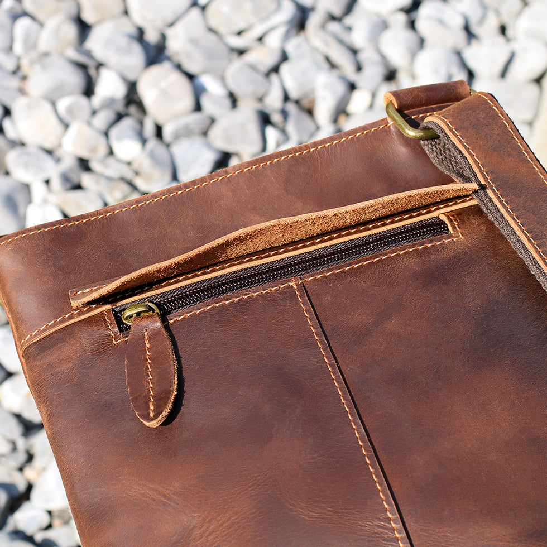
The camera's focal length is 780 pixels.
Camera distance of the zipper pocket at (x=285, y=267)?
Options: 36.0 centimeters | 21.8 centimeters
36.0 centimeters
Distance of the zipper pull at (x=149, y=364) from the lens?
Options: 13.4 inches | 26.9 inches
13.4 inches
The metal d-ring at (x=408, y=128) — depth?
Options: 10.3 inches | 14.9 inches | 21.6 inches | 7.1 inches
14.9 inches
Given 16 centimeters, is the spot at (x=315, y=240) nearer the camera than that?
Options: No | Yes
No
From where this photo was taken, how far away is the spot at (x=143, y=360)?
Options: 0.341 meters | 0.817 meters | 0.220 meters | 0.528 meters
0.341 meters
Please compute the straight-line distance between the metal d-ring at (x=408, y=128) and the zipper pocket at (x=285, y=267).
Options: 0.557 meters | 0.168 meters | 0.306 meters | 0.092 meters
0.092 meters
